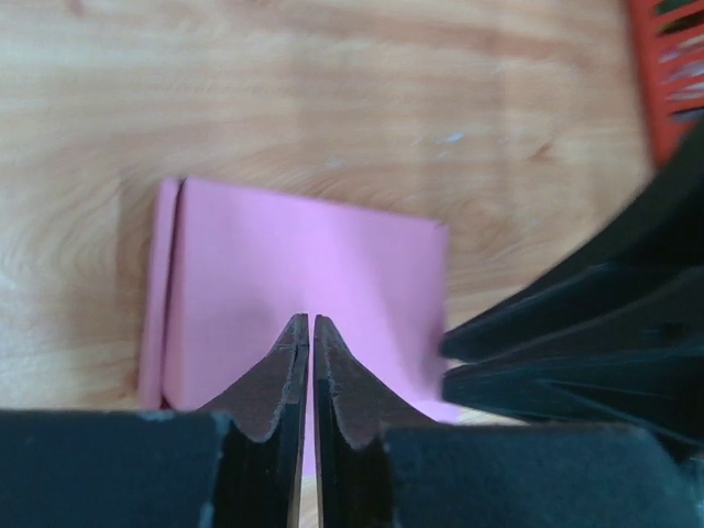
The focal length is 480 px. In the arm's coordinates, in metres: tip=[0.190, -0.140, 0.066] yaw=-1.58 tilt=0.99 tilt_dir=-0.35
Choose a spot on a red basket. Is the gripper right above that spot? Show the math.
Red basket: at (702, 39)
Spot straight below the gripper: (244, 310)
Gap right in the picture ≈ 0.289 m
Gap up in the picture ≈ 0.171 m
Picture right, in the arm's axes = (cos(yaw), sin(yaw)) = (cos(-1.58), sin(-1.58)) = (-0.009, -1.000)
Picture up, in the arm's axes = (-sin(yaw), cos(yaw)) = (1.000, -0.009)
Move = gap right × picture right + gap up × picture up = 0.289 × (-0.009, -1.000) + 0.171 × (1.000, -0.009) = (0.168, -0.291) m
Target = tip + move = (0.190, -0.140) + (0.168, -0.291) = (0.358, -0.431) m
Distance to move = √(0.168² + (-0.291)²) = 0.336 m
Lined up (within 0.02 m)? 0.336 ≥ 0.02, so no
